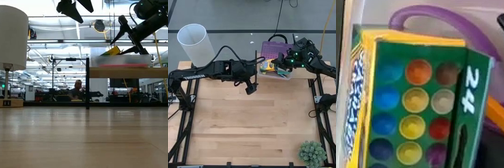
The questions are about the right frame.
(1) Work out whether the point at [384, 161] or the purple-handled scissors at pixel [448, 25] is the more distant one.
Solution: The purple-handled scissors at pixel [448, 25] is further away.
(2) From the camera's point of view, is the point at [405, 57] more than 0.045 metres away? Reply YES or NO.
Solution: YES
